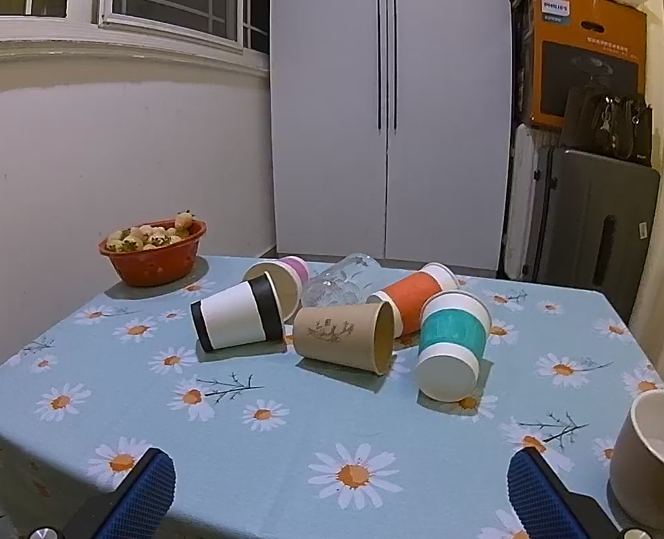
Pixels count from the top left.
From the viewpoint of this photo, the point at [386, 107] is 163.4 centimeters away.
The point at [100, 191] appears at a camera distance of 90.2 centimeters.
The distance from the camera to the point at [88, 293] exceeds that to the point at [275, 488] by 62.0 centimeters.
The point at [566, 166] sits 107.2 centimeters from the camera.
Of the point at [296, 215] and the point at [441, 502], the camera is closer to the point at [441, 502].
